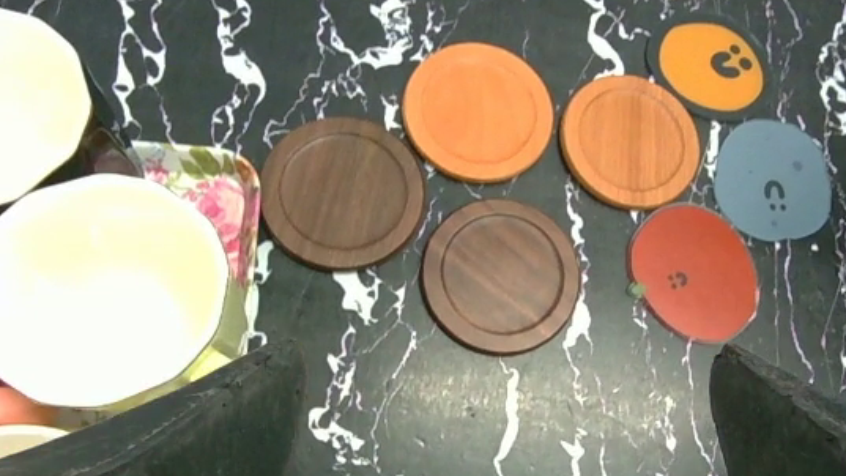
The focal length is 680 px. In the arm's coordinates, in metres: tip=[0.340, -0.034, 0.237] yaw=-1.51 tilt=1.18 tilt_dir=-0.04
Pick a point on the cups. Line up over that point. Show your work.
Cups: pixel (93, 292)
Where the gripper would land: (418, 425)
Error right in the picture ≈ -0.123 m
Error up in the picture ≈ 0.036 m
Picture right, in the arm's axes = (cos(yaw), sin(yaw)) = (cos(-1.51), sin(-1.51)) = (0.061, -0.998)
Picture up, in the arm's axes = (-sin(yaw), cos(yaw)) = (0.998, 0.061)
Move = error right × picture right + error up × picture up = -0.123 × (0.061, -0.998) + 0.036 × (0.998, 0.061) = (0.028, 0.125) m
Target = tip + move = (0.340, -0.034) + (0.028, 0.125) = (0.368, 0.091) m
Distance to move = √(0.028² + 0.125²) = 0.128 m
Lined up before moving (within 0.02 m)? 0.128 ≥ 0.02, so no
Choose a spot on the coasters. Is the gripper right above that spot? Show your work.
Coasters: pixel (498, 273)
Where the gripper would land: (418, 425)
Error right in the picture ≈ 0.041 m
Error up in the picture ≈ 0.084 m
Picture right, in the arm's axes = (cos(yaw), sin(yaw)) = (cos(-1.51), sin(-1.51)) = (0.061, -0.998)
Picture up, in the arm's axes = (-sin(yaw), cos(yaw)) = (0.998, 0.061)
Move = error right × picture right + error up × picture up = 0.041 × (0.061, -0.998) + 0.084 × (0.998, 0.061) = (0.086, -0.036) m
Target = tip + move = (0.340, -0.034) + (0.086, -0.036) = (0.426, -0.070) m
Distance to move = √(0.086² + (-0.036)²) = 0.093 m
Lined up (within 0.02 m)? 0.093 ≥ 0.02, so no
